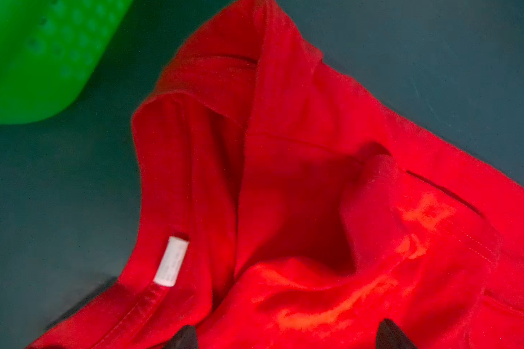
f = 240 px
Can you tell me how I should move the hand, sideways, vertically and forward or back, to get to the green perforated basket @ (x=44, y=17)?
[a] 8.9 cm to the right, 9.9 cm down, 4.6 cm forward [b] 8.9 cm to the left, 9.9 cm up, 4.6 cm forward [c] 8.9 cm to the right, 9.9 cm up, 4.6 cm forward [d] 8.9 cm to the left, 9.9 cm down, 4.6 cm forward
[b] 8.9 cm to the left, 9.9 cm up, 4.6 cm forward
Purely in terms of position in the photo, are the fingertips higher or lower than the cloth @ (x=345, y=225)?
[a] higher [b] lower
[b] lower
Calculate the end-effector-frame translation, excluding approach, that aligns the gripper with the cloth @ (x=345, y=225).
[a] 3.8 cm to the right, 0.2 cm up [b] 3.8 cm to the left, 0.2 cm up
[a] 3.8 cm to the right, 0.2 cm up
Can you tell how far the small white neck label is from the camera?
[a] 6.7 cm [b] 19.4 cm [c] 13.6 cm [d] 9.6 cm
[c] 13.6 cm
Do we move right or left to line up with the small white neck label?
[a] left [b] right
[a] left
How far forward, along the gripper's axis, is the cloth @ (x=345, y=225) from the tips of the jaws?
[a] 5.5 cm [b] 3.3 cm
[a] 5.5 cm
